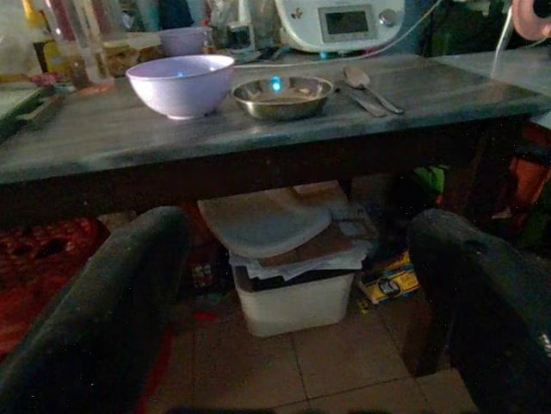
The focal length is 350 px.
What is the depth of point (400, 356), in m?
0.921
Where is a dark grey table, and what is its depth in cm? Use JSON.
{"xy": [104, 146], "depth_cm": 42.9}
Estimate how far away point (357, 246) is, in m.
0.920
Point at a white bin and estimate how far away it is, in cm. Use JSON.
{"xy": [293, 292], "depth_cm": 92.4}
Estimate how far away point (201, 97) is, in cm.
45.2
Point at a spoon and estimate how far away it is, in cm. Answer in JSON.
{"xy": [357, 78], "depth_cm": 57.5}
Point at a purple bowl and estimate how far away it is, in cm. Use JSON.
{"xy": [180, 82], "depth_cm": 42.4}
